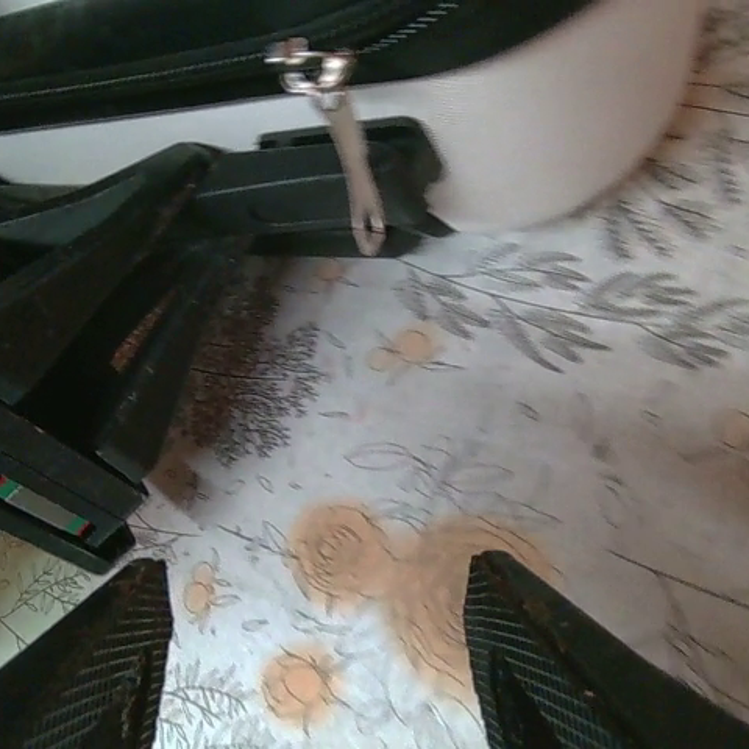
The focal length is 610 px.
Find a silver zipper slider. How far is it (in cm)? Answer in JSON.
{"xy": [325, 85], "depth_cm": 12.2}
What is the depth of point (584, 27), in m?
0.121
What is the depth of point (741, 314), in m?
0.152
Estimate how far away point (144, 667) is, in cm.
8.4
